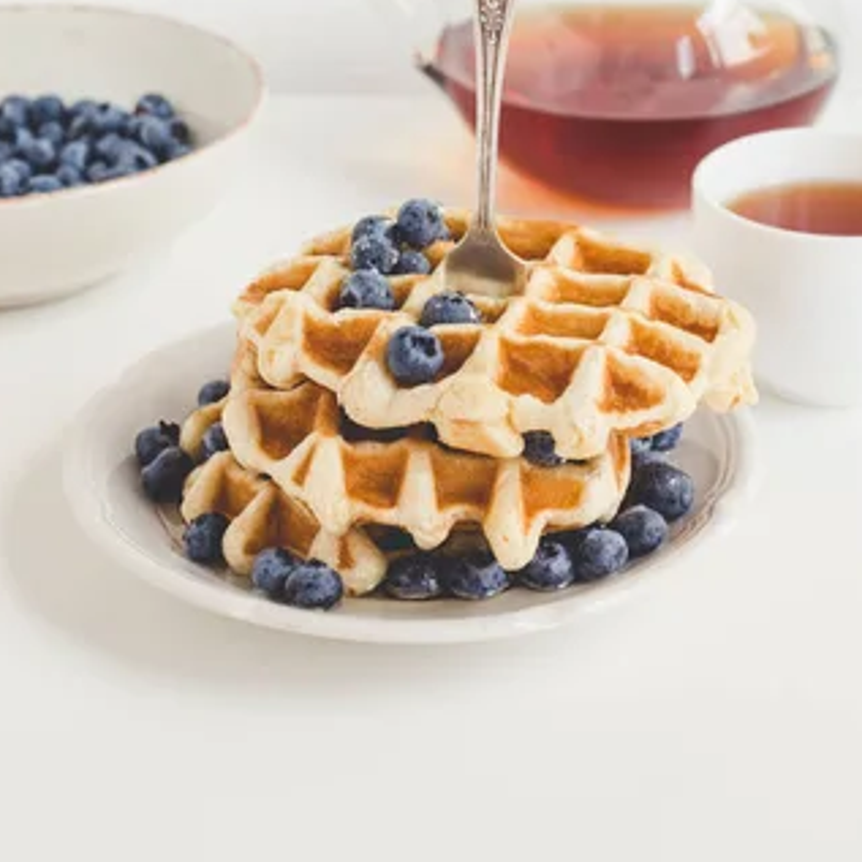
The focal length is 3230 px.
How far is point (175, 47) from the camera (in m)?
1.086
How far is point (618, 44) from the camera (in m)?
1.037
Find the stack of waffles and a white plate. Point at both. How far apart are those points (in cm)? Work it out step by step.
Stack of waffles: at (471, 414), depth ≈ 78.1 cm
White plate: at (376, 613), depth ≈ 78.3 cm
Offset in the image plane ≈ 5.4 cm
Depth offset = 78.3 − 78.1 = 0.2 cm
Straight-line distance = √(offset in the image plane² + depth offset²) = √(5.4² + 0.2²) = 5.4 cm
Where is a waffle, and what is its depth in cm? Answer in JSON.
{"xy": [523, 343], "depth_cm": 80.4}
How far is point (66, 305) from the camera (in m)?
0.985
